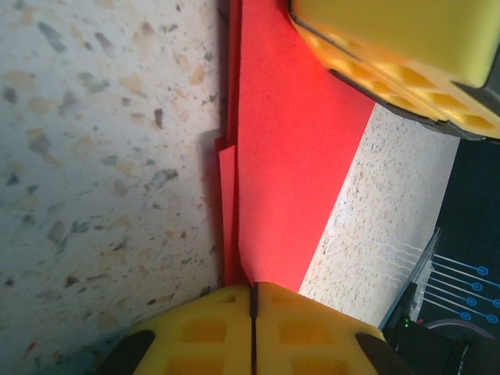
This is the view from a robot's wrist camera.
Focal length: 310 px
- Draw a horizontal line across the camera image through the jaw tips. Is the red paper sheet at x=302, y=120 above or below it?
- above
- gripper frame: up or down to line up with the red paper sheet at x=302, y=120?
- up
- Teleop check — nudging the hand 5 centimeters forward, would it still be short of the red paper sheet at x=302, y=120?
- no
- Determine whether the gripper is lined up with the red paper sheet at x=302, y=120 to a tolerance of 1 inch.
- no
